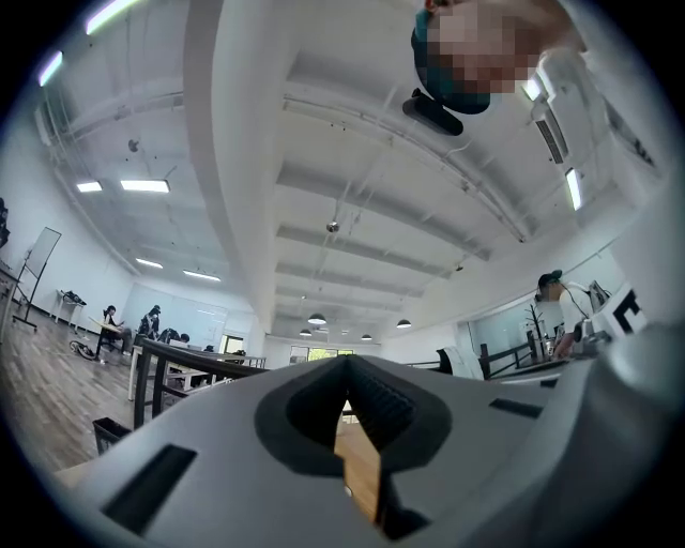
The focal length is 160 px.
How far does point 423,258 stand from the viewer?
4.196 metres

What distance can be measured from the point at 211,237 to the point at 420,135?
190.15 inches

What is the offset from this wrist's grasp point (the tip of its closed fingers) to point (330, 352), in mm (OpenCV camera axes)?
(-520, 3137, 6069)

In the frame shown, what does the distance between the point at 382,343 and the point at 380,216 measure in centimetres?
578.6

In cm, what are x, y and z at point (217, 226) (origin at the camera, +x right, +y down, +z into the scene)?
(-117.8, -45.4, 127.0)

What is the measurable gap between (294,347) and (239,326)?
2228 millimetres

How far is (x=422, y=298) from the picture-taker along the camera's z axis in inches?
228.51

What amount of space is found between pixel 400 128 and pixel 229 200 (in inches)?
79.30

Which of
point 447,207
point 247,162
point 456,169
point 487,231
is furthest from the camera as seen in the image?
point 487,231

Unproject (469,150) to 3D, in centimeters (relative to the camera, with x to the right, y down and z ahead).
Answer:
(172.9, -170.0, 153.9)

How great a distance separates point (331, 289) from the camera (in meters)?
5.530

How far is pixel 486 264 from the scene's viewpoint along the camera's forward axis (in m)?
4.006

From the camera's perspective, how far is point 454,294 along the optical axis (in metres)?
4.800

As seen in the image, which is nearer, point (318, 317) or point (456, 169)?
point (456, 169)

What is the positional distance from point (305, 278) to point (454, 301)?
16.289 ft

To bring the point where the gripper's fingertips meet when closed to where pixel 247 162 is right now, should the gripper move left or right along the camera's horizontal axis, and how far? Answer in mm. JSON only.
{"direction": "left", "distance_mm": 897}

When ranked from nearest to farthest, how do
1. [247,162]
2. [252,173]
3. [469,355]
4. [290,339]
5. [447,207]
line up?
[469,355]
[247,162]
[252,173]
[447,207]
[290,339]

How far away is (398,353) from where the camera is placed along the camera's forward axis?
20.077ft

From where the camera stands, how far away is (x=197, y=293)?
14.278ft

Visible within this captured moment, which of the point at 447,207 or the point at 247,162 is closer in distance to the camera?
the point at 247,162

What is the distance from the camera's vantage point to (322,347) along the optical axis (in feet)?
20.072

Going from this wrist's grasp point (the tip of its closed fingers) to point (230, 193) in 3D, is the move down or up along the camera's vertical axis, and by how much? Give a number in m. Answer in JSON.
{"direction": "up", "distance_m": 0.734}

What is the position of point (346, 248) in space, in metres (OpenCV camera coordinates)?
(0.082, -0.614, 3.833)

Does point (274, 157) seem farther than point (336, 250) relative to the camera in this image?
No

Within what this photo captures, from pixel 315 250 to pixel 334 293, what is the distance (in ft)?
7.210

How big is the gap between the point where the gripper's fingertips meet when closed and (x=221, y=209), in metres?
1.549

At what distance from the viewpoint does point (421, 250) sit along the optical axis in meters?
3.914
